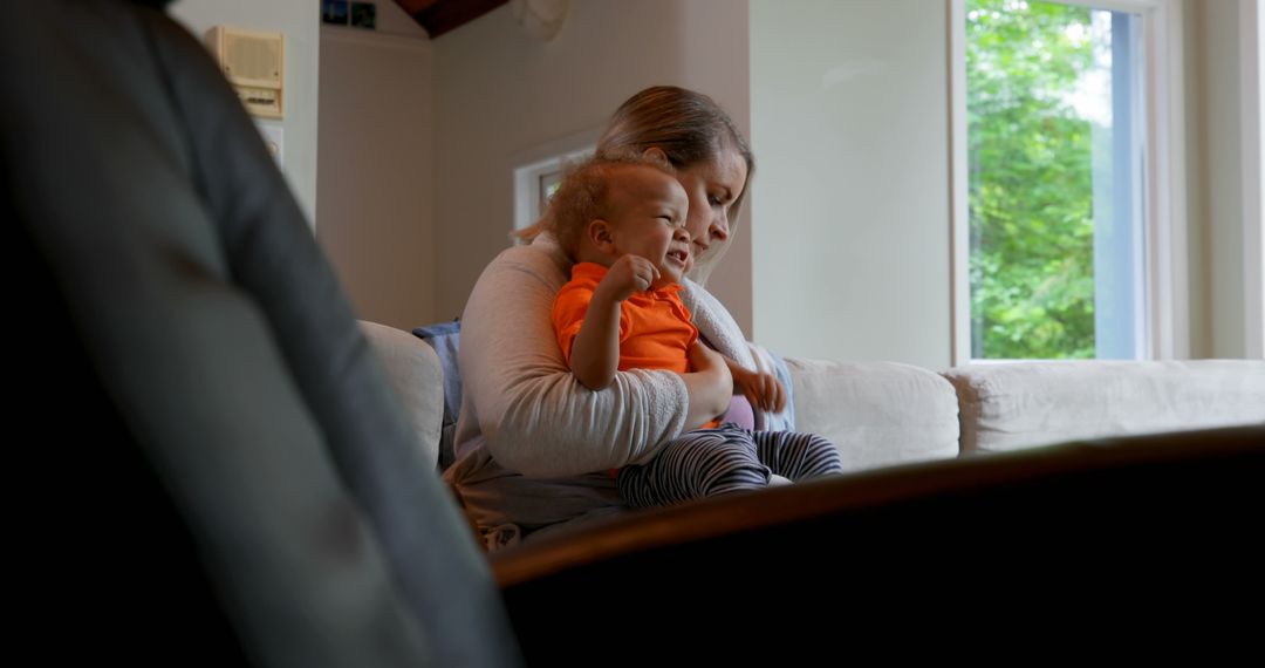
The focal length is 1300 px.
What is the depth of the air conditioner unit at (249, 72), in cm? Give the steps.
Endpoints: (256, 30), (256, 117)
Actual size: about 28.9 cm
Size in pixels = 117 - 30 = 87 px
Depth = focal length * actual size / size in pixels = 1300 * 28.9 / 87 = 431.8 cm
